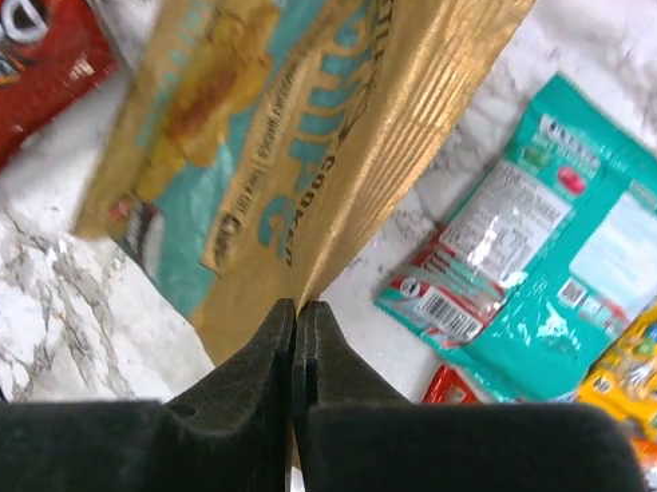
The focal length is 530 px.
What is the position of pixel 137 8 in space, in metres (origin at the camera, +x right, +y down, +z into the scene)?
(-0.121, -0.150, 0.329)

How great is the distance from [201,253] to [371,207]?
125 mm

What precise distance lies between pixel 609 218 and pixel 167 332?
0.902 feet

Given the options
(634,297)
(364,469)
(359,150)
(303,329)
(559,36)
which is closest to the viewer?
(364,469)

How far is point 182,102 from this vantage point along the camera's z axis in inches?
11.18

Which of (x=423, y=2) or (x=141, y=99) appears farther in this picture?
(x=141, y=99)

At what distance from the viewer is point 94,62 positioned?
275 mm

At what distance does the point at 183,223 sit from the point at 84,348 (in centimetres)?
14.9

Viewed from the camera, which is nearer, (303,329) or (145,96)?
(303,329)

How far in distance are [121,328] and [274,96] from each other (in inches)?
7.74

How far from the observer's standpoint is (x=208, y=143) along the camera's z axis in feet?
0.830

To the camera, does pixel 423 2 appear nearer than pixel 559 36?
Yes

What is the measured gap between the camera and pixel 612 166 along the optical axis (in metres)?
0.300

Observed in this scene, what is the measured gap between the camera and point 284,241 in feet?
0.601

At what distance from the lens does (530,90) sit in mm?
324

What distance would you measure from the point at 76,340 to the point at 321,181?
0.254 m

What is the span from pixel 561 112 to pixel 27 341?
36.3cm

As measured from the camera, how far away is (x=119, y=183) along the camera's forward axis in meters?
0.299

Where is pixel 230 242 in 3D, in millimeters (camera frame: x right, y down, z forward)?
(-43, -2, 231)

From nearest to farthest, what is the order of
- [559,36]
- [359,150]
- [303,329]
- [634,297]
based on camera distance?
1. [303,329]
2. [359,150]
3. [634,297]
4. [559,36]

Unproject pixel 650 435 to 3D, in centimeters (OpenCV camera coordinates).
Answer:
(19.7, 11.6, 32.0)

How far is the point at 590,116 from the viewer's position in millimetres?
301

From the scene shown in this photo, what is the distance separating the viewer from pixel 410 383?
1.102ft
